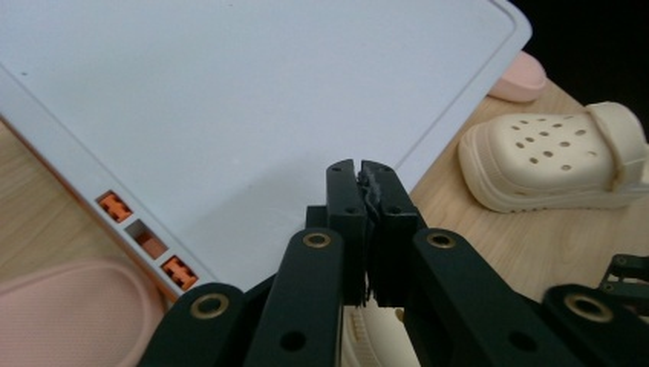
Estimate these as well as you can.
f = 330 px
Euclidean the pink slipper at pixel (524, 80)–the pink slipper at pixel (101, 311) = 20 inches
